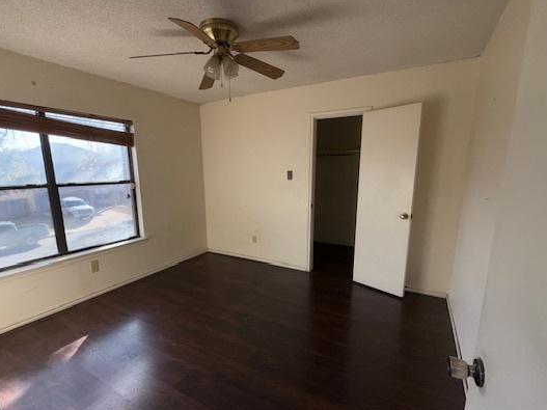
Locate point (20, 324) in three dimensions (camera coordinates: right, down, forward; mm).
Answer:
(-2257, 1068, 2232)

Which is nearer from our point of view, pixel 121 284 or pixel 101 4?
pixel 101 4

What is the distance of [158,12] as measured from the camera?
1.70 meters

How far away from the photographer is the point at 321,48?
89.8 inches

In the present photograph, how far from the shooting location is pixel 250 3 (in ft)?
5.43

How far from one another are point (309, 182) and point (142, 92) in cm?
226

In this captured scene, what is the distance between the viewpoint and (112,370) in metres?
1.76

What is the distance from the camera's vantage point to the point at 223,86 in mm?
3225

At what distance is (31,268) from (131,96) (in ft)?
6.70

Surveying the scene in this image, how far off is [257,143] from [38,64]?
2.31 metres

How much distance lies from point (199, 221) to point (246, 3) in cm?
309

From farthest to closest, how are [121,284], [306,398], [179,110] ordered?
[179,110]
[121,284]
[306,398]

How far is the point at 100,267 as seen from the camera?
2833 millimetres

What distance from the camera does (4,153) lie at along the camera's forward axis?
2176mm

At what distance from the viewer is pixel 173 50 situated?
2224 mm

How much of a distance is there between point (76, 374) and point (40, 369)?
0.94 feet

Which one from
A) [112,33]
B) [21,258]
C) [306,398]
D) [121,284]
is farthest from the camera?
[121,284]

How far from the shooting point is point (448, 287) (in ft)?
9.06

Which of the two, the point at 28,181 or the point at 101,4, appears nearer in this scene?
the point at 101,4

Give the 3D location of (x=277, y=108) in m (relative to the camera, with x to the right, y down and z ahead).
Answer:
(0.04, -1.20, 3.49)

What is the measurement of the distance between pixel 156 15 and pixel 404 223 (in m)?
2.64

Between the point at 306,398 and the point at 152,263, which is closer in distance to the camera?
the point at 306,398

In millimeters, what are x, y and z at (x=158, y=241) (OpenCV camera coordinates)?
(-1547, 499, 3500)
